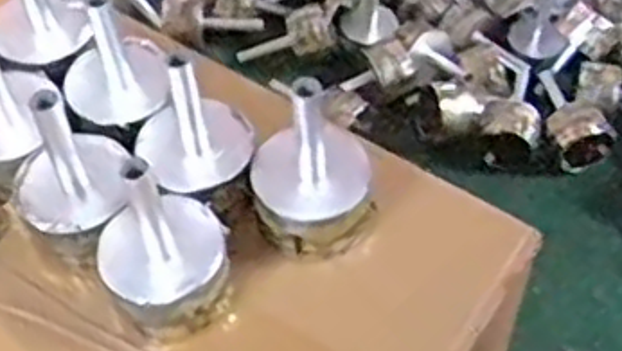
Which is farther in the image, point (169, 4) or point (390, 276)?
point (169, 4)

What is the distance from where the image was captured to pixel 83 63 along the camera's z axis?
1.917 ft

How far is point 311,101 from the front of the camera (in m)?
0.487

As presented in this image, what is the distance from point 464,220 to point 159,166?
0.169 meters

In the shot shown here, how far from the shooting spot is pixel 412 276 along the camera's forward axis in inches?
21.35

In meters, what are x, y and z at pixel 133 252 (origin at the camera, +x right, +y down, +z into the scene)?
(-0.087, 0.038, 0.510)

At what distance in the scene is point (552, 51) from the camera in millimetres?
1090

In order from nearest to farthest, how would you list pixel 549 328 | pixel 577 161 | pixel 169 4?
pixel 549 328 < pixel 577 161 < pixel 169 4

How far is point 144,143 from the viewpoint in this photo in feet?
1.806

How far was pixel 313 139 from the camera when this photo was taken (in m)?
0.510

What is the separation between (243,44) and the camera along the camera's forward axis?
3.807 ft

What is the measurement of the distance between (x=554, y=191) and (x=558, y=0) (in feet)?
0.746

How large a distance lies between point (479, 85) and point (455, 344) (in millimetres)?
573

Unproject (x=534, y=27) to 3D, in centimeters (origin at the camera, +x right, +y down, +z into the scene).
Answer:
(24.8, -16.3, 111.6)

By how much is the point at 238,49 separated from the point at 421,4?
21.3 cm

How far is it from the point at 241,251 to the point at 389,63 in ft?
1.822

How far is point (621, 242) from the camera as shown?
100.3 centimetres

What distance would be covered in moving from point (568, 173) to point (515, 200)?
0.205 ft

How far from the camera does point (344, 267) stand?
1.795ft

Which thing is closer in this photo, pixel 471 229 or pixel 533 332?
pixel 471 229

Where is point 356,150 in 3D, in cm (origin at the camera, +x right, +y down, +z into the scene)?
(2.4, -1.3, 54.0)

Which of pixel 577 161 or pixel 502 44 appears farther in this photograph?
pixel 502 44

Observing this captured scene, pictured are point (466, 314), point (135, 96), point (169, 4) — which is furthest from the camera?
point (169, 4)
